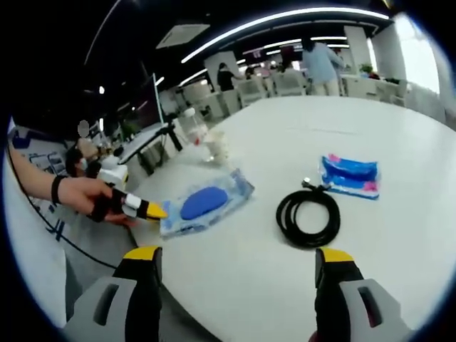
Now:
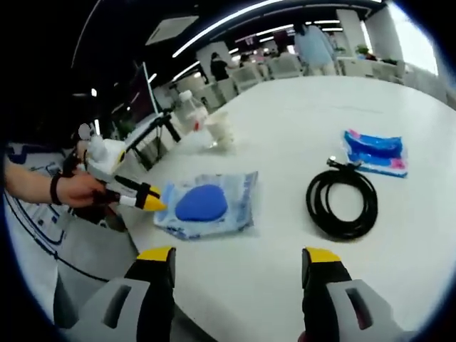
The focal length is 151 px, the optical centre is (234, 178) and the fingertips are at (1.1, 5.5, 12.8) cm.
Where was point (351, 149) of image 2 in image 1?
[326, 173]
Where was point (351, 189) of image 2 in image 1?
[319, 207]
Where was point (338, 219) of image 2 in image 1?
[302, 232]
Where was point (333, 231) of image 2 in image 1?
[298, 240]
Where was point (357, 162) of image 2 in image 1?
[328, 185]
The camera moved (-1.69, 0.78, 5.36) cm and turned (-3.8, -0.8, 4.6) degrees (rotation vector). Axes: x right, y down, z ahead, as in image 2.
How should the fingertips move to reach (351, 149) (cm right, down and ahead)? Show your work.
Same point in image 1: (326, 173)
Lens distortion: too large to triangulate
Depth ≈ 19.7 cm
Right of the camera ≈ 19.9 cm
Down from the camera ≈ -4.8 cm
From the fingertips = (right, down, depth) − fingertips = (19.9, -4.8, 19.7) − (1.1, 5.5, 12.8) = (18.8, -10.3, 6.9) cm
Between the fingers? no
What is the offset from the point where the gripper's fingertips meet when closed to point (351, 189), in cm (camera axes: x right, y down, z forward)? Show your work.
Same point in image 1: (319, 207)
Lens distortion: too large to triangulate
Depth ≈ 16.8 cm
Right of the camera ≈ 16.7 cm
Down from the camera ≈ 1.7 cm
From the fingertips = (right, down, depth) − fingertips = (16.7, 1.7, 16.8) − (1.1, 5.5, 12.8) = (15.6, -3.8, 4.0) cm
Between the fingers? no
